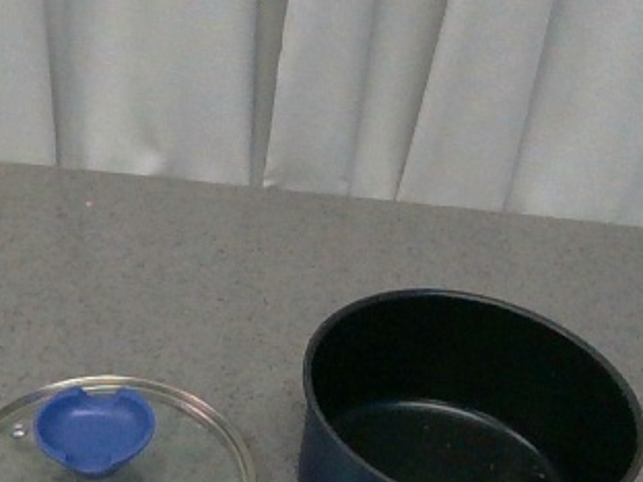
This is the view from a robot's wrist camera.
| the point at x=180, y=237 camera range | 0.678 meters |
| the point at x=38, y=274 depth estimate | 0.606 meters |
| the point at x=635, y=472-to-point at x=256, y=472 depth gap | 0.083 meters |
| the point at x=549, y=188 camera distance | 0.778 meters |
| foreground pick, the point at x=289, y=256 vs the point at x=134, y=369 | the point at x=134, y=369 |
